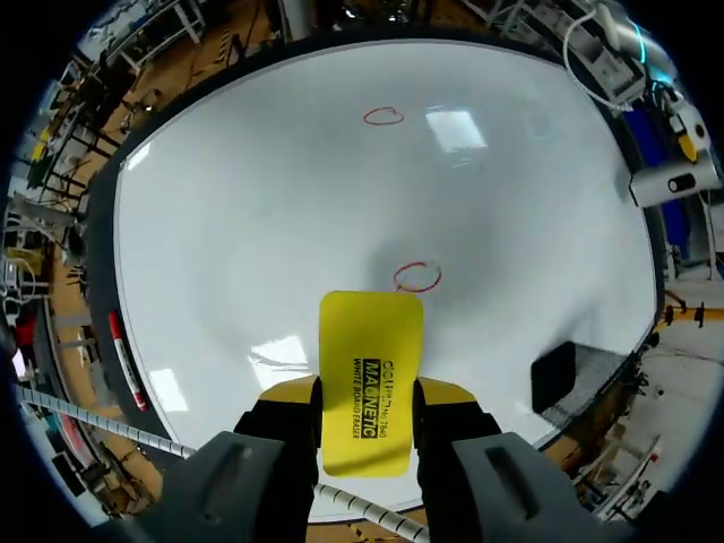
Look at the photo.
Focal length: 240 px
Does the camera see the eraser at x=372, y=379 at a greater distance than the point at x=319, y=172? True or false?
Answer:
false
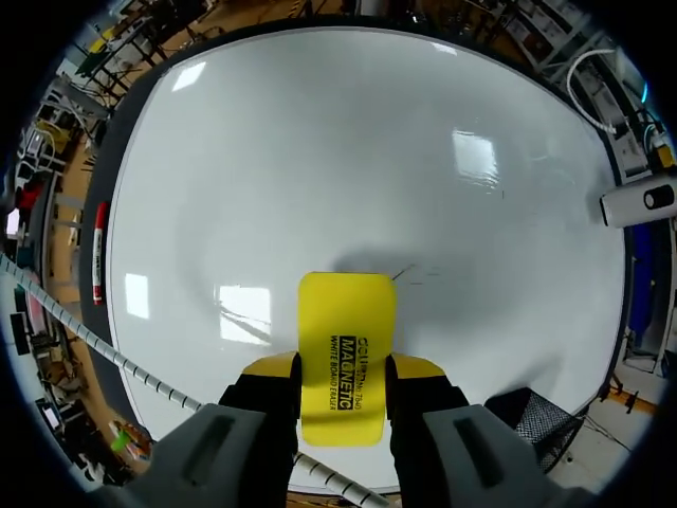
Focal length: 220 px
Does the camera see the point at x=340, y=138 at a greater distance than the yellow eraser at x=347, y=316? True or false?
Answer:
true
